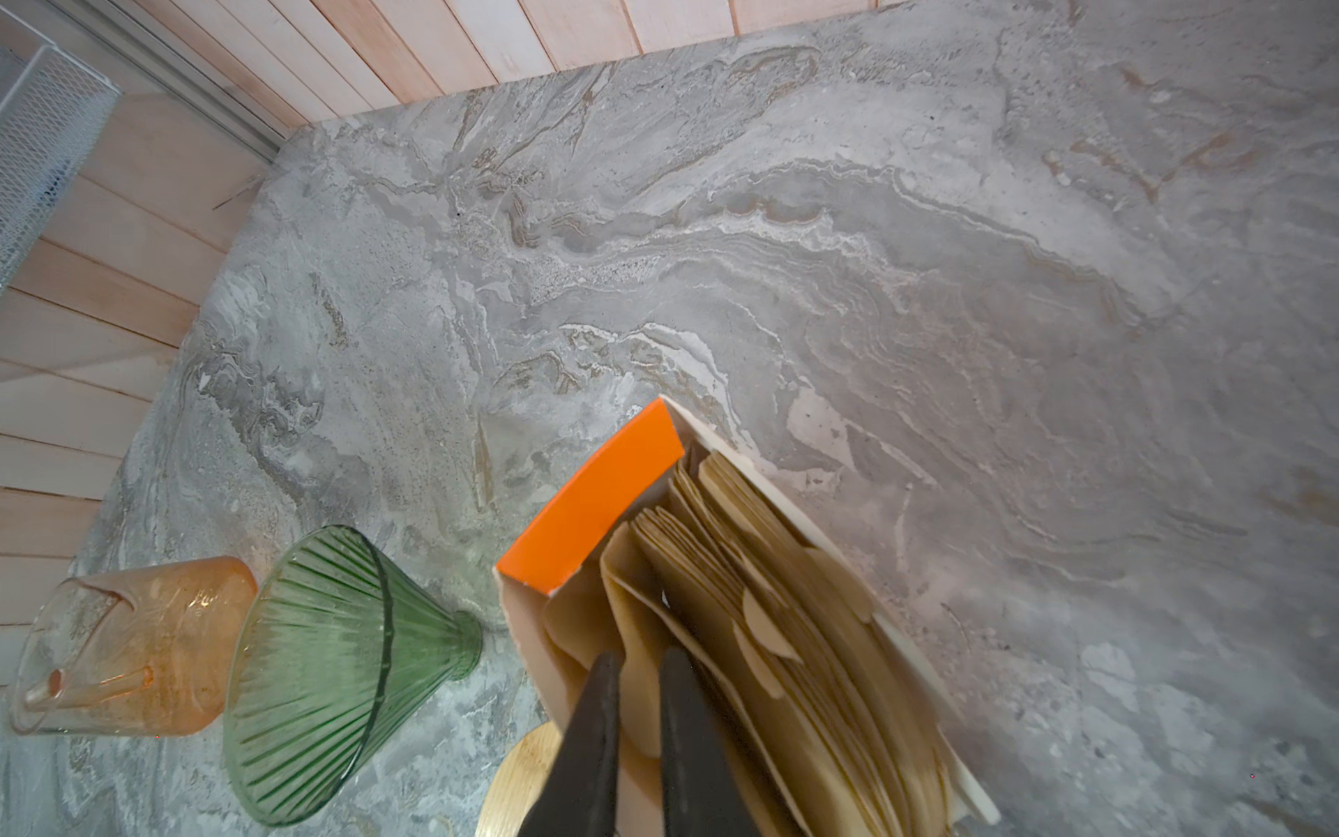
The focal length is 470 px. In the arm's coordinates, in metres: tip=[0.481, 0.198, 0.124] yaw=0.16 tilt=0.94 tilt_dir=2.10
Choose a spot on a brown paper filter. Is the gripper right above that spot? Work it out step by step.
Brown paper filter: pixel (629, 580)
Spot straight below the gripper: (646, 673)
Gap right in the picture ≈ -0.004 m
Gap up in the picture ≈ 0.018 m
Picture right, in the arm's axes = (cos(yaw), sin(yaw)) = (cos(0.16), sin(0.16)) = (0.987, 0.159)
Picture up, in the arm's axes = (-sin(yaw), cos(yaw)) = (-0.159, 0.987)
Move = gap right × picture right + gap up × picture up = -0.004 × (0.987, 0.159) + 0.018 × (-0.159, 0.987) = (-0.007, 0.017) m
Goal = tip + move = (0.481, 0.198) + (-0.007, 0.017) = (0.474, 0.215) m
Distance to move = √((-0.007)² + 0.017²) = 0.018 m
Lined up (within 0.02 m)? 0.018 < 0.02, so yes
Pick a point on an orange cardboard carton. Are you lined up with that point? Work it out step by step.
Orange cardboard carton: pixel (594, 500)
Spot straight below the gripper: (646, 673)
Gap right in the picture ≈ -0.009 m
Gap up in the picture ≈ 0.034 m
Picture right, in the arm's axes = (cos(yaw), sin(yaw)) = (cos(0.16), sin(0.16)) = (0.987, 0.159)
Picture up, in the arm's axes = (-sin(yaw), cos(yaw)) = (-0.159, 0.987)
Move = gap right × picture right + gap up × picture up = -0.009 × (0.987, 0.159) + 0.034 × (-0.159, 0.987) = (-0.014, 0.032) m
Goal = tip + move = (0.481, 0.198) + (-0.014, 0.032) = (0.467, 0.230) m
Distance to move = √((-0.014)² + 0.032²) = 0.035 m
Lined up (within 0.02 m)? 0.035 ≥ 0.02, so no
